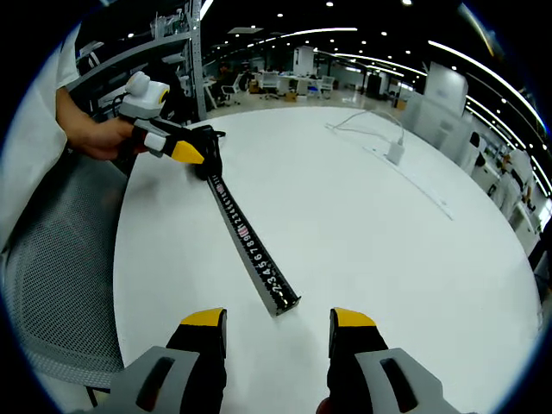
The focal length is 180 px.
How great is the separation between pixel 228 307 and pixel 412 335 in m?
0.20

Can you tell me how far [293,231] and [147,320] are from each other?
20.2 centimetres

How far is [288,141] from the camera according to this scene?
0.39 meters

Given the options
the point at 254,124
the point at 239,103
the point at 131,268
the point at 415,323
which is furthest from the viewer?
the point at 239,103

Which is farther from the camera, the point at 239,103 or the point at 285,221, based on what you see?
the point at 239,103

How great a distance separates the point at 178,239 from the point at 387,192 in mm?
340

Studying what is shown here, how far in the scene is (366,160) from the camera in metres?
0.35

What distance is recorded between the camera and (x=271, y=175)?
0.970 feet

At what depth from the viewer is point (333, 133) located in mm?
440

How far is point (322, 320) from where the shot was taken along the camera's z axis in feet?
0.50

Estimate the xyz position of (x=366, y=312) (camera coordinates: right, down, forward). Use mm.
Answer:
(92, 97, 155)

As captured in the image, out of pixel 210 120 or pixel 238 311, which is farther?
pixel 210 120

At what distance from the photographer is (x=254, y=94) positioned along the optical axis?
12.385ft

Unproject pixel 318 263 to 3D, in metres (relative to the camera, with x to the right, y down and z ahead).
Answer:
(0.045, 0.049, 0.194)

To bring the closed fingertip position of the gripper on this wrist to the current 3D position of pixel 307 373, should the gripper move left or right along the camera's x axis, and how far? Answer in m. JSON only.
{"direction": "right", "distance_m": 0.022}

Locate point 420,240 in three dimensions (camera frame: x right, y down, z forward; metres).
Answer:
(0.217, 0.032, 0.215)

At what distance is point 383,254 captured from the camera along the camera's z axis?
201 millimetres

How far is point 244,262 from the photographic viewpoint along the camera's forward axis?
191 mm

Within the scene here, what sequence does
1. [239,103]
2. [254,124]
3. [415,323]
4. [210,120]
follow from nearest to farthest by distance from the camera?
[415,323]
[254,124]
[210,120]
[239,103]

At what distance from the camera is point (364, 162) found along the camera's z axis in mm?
345

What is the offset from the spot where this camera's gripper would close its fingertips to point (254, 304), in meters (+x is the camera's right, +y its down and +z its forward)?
(-0.027, 0.021, 0.036)

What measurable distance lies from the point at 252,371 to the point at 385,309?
0.487 feet

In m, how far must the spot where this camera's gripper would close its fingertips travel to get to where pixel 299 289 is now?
0.05

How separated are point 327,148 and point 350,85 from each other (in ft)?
19.06

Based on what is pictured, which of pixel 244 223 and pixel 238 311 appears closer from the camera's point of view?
pixel 238 311

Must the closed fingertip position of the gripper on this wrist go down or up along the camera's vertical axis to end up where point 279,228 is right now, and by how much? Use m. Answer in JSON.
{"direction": "up", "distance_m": 0.050}

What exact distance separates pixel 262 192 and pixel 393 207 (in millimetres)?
215
